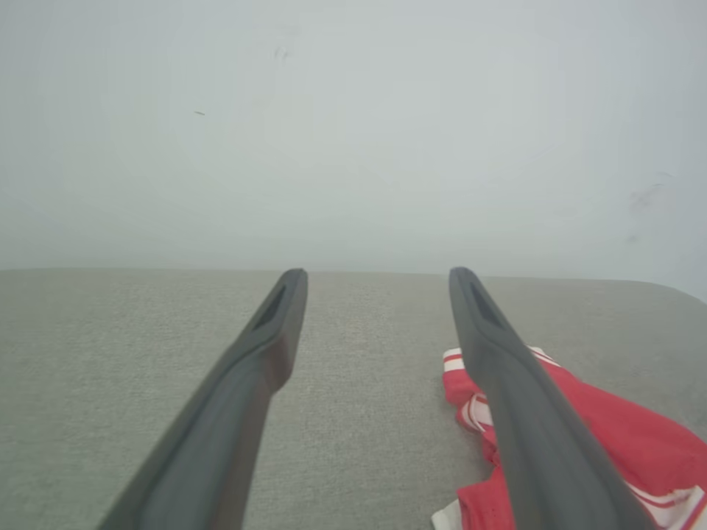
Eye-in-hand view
Q: The garment at <614, 442> and point <202, 278>: which of them is farther from the lens?
A. the garment at <614, 442> B. point <202, 278>
A: B
Q: Point <162, 177> and point <69, 347>: which of them is farther from the lens?
A. point <69, 347> B. point <162, 177>
A: B
Q: Point <9, 495> and point <401, 163>: which of them is farther from the lens?
A. point <401, 163> B. point <9, 495>
A: A
Q: Please give distance of the garment at <614, 442> from point <9, 495>.
A. 7.5 in B. 3.9 in C. 14.3 in D. 27.4 in
A: C
Q: Estimate how far point <69, 347> lies from point <401, 163> in the physical scene.
A. 11.1 in B. 18.4 in C. 30.4 in
A: B
Q: What's the camera depth reading for point <590, 21>?
A. 19.7 in B. 47.3 in C. 30.5 in
A: A
